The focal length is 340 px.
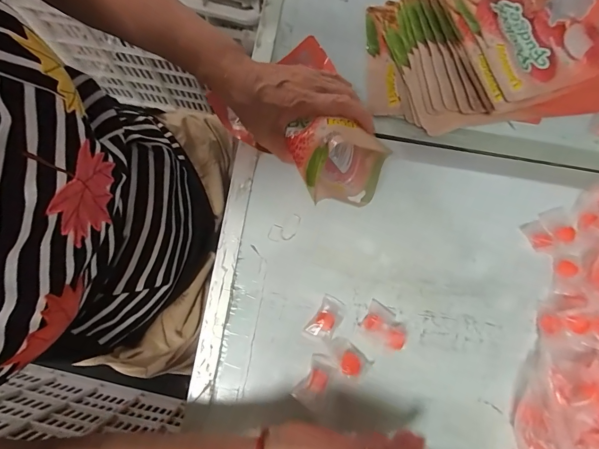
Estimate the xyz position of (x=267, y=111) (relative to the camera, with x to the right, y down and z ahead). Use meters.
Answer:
(-0.028, -0.101, 0.308)

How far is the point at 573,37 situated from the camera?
0.430 meters

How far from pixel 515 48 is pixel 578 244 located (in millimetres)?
247

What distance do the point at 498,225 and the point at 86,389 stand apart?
44.29 inches

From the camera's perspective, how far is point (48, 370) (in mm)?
1015

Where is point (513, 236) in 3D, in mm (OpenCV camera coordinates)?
(261, 15, 411)

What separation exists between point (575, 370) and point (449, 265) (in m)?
0.165

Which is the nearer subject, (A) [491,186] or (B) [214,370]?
(B) [214,370]

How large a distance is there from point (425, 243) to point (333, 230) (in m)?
0.112

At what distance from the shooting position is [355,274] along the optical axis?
40.0cm

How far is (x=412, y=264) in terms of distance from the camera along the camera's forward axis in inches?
15.86

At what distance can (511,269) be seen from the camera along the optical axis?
40.3 cm

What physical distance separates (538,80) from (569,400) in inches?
14.10

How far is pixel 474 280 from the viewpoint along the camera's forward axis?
400mm

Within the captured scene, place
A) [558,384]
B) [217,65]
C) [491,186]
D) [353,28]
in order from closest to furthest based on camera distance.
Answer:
[217,65] → [558,384] → [491,186] → [353,28]

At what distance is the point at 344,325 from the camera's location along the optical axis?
384 millimetres

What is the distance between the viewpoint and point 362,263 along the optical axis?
40.3cm

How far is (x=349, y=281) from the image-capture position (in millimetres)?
398

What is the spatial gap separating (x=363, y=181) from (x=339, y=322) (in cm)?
16.0

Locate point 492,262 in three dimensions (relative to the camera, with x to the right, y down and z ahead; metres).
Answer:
(0.232, 0.046, 0.405)

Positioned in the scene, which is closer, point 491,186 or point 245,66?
point 245,66

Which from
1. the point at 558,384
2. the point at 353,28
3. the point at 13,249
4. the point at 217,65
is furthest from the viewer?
the point at 353,28

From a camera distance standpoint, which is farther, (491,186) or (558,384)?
(491,186)
